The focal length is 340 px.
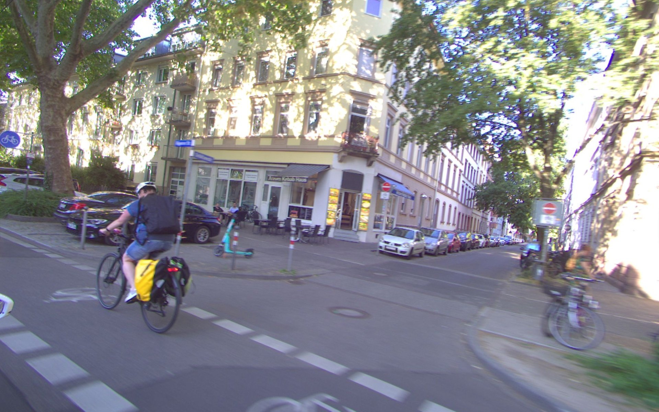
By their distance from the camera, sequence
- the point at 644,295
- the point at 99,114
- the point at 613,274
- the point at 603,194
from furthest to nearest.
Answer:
the point at 99,114 > the point at 603,194 > the point at 613,274 > the point at 644,295

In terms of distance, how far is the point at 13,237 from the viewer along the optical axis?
9040mm

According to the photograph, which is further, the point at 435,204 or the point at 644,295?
the point at 435,204

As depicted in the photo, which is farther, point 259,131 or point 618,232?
point 259,131

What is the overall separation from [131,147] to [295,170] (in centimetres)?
2030

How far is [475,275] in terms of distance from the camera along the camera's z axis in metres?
13.3

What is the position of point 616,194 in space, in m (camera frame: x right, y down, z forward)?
(14.06, -0.55, 16.55)

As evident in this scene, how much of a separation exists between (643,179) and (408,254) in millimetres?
9115

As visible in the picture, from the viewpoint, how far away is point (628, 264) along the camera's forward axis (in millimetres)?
12522

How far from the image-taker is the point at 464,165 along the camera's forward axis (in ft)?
139

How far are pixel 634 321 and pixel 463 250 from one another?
21818mm

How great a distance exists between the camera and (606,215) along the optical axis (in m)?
19.4

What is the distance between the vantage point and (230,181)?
24.3 meters

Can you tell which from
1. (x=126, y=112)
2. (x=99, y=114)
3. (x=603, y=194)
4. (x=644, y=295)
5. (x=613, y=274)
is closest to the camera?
(x=644, y=295)

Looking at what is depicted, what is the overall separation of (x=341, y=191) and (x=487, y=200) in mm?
28673

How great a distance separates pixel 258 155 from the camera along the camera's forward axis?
22859 mm

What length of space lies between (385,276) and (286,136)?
13.9 meters

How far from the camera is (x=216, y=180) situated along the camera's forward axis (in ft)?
81.9

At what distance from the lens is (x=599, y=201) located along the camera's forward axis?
2259 cm

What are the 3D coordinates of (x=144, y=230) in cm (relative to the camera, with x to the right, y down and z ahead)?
(-195, 25, 358)

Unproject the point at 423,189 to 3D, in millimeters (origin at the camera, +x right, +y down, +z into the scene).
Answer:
(8126, -1384, 29161)

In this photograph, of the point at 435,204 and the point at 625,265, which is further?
the point at 435,204

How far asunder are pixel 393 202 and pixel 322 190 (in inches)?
262
